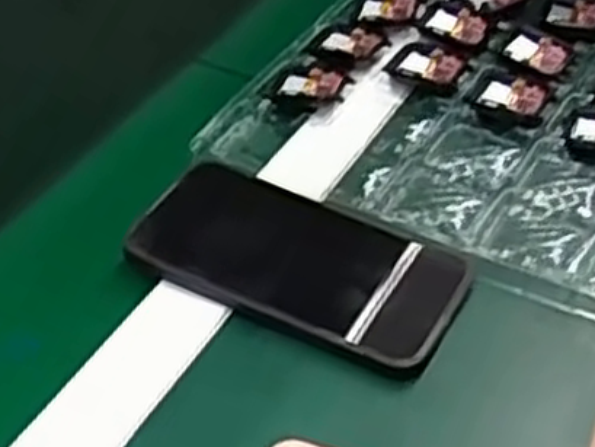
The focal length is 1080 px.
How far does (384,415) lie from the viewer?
1.603 feet

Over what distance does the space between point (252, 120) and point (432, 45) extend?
0.400 ft

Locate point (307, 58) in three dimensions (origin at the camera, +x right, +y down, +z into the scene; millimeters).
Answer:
(6, -102, 671)

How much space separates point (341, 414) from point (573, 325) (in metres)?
0.121

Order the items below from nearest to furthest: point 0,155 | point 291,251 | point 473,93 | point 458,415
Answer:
point 458,415, point 291,251, point 473,93, point 0,155

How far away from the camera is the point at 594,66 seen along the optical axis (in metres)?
0.648

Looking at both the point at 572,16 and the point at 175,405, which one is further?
the point at 572,16

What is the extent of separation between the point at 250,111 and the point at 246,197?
8.3cm

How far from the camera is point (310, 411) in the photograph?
49.3cm

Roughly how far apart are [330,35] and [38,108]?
1.472 feet

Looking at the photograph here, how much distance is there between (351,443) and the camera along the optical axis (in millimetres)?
488

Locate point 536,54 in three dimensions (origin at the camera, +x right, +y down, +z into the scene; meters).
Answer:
(0.145, -0.103, 0.649)

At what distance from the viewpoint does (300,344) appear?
19.77 inches

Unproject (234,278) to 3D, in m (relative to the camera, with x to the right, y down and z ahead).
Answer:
(-0.030, 0.027, 0.526)

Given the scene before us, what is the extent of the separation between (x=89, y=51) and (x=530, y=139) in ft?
1.932

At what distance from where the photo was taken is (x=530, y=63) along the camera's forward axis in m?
0.646

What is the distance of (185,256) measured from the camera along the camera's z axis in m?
0.535

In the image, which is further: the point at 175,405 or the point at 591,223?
the point at 591,223

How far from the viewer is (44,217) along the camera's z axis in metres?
0.557

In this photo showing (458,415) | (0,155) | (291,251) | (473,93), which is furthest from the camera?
(0,155)

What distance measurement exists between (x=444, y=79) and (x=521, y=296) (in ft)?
0.572

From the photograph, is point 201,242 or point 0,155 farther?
point 0,155

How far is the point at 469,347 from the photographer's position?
494mm
